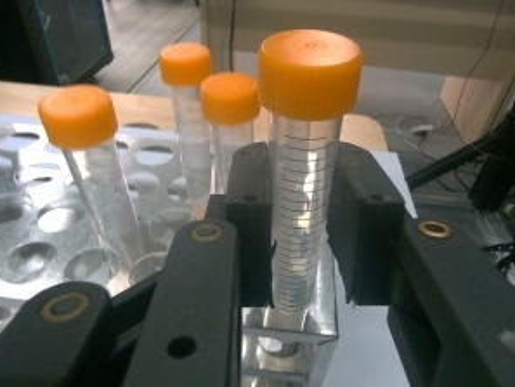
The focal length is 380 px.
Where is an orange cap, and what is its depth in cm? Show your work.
Position in the image: (73, 108)
Edges: (43, 128), (111, 105)
Span in the image = sqrt((111 - 43)**2 + (128 - 105)**2) = 72 px
Actual span ~ 2.0 cm
Depth = focal length * actual span / span in the image = 380 * 2.0 / 72 = 10.6 cm
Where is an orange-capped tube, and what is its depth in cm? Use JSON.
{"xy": [229, 96], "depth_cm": 12.9}
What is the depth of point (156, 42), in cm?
243.7
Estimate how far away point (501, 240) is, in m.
1.255
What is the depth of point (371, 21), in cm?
133.6
